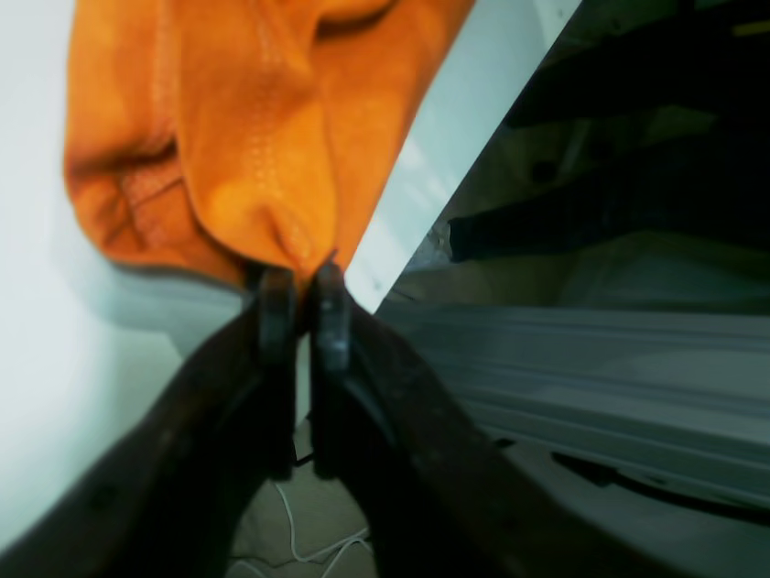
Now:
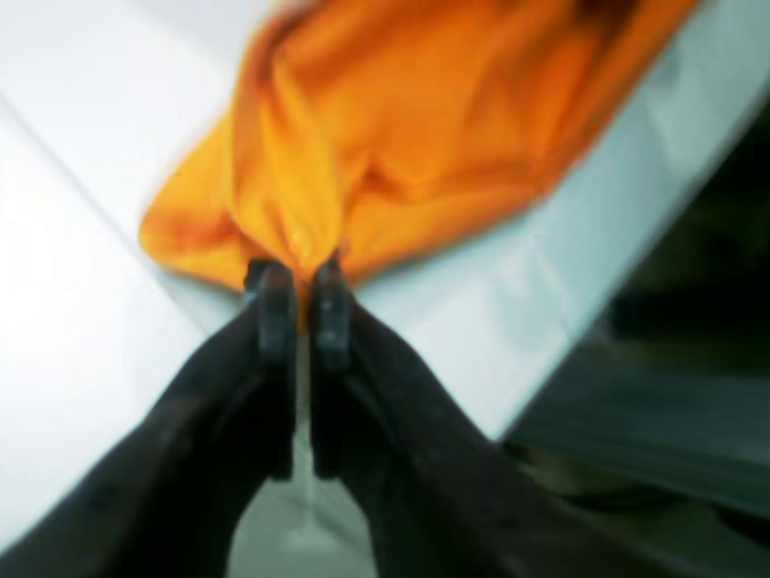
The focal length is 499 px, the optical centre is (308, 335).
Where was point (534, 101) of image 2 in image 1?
out of view
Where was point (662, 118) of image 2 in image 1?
out of view
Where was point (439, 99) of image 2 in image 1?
out of view
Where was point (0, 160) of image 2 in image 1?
out of view
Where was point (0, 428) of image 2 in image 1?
out of view
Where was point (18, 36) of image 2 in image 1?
out of view
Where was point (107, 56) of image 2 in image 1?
out of view
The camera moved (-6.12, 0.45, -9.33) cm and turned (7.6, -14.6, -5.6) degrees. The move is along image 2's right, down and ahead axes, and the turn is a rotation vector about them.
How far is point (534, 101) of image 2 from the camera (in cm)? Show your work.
In image 1: out of view, so can't triangulate
Estimated depth ≈ 20.5 cm
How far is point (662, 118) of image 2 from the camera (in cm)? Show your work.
In image 1: out of view, so can't triangulate
Estimated depth ≈ 24.0 cm
